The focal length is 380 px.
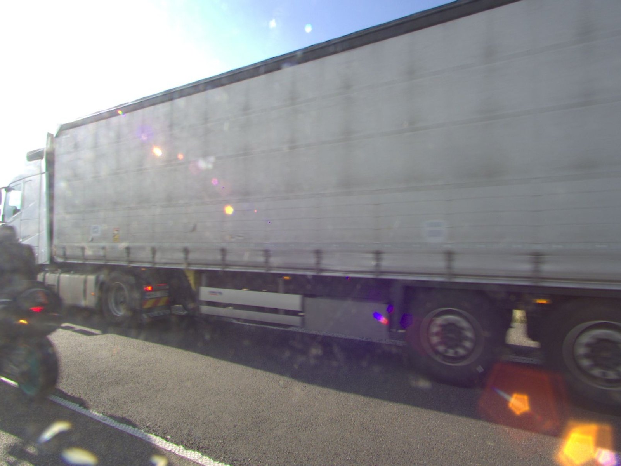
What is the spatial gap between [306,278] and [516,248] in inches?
94.1

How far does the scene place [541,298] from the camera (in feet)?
12.6

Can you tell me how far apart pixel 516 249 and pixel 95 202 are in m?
7.05

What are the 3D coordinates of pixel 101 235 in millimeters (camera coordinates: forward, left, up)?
(7057, 3953, -53)

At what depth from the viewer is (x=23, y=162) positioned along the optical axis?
908 cm

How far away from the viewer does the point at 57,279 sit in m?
3.59

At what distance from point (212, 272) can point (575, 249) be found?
192 inches

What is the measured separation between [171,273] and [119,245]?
105 centimetres

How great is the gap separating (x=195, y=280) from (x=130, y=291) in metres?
1.25

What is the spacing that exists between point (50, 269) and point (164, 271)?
450 cm

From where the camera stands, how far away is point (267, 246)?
5155mm

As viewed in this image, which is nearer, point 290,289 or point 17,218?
point 290,289

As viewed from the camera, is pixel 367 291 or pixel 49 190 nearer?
pixel 367 291

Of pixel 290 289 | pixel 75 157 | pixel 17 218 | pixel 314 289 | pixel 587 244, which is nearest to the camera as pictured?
pixel 587 244

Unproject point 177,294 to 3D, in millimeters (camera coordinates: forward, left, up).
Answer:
(6832, 2418, -1082)

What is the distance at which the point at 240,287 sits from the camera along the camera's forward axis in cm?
606

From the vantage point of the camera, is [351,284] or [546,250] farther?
[351,284]

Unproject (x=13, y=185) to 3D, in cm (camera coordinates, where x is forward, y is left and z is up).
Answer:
(901, 721, 112)

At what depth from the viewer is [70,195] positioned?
7652 mm

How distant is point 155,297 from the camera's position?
629cm

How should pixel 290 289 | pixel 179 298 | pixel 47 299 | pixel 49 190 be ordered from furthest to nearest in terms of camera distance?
pixel 49 190, pixel 179 298, pixel 290 289, pixel 47 299

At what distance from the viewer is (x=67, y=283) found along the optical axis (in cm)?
338

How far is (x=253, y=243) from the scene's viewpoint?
17.4ft
